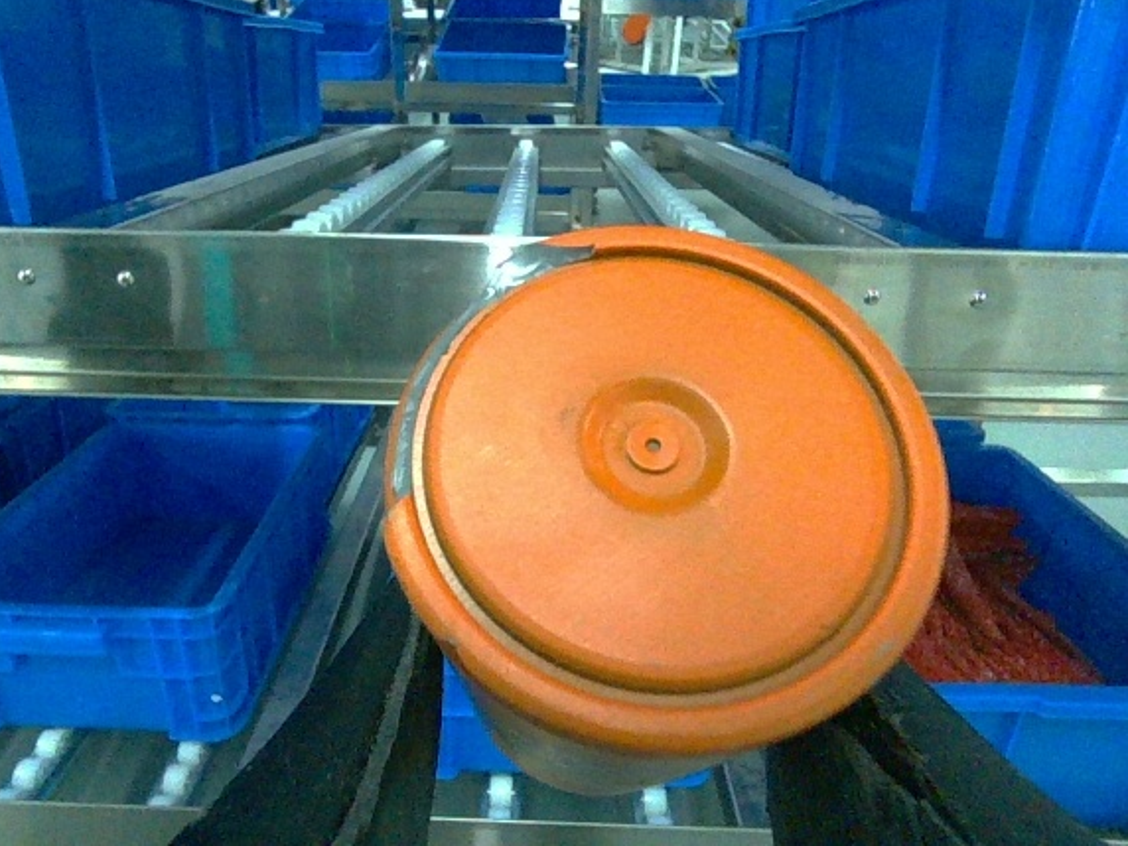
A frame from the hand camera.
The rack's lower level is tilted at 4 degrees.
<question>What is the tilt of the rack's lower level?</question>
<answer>The rack's lower level is tilted at 4 degrees.</answer>
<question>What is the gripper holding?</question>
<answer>A container with a round orange lid</answer>
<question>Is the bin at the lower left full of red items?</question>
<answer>No, the bin at the lower left looks empty.</answer>
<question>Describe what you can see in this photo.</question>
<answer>A round orange lid or container end fills the middle of the view, with dark gripper fingers below it on either side. Behind it is a metal rack with roller tracks on two levels and many blue plastic bins. A bin on the lower right holds something red, while one on the lower left looks empty.</answer>
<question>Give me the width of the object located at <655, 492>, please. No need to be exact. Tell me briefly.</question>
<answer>Measured across, the object located at <655, 492> comes to 0.04m.</answer>
